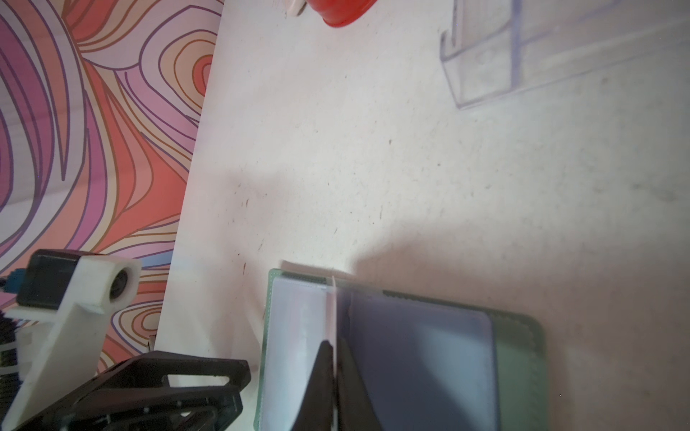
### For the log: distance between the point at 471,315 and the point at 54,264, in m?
0.222 metres

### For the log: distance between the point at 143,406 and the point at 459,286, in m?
0.171 metres

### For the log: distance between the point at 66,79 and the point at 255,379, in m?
0.541 metres

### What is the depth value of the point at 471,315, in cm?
8.5 centimetres

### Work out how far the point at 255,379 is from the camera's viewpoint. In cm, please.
19.1 centimetres

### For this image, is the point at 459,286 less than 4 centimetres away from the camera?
no

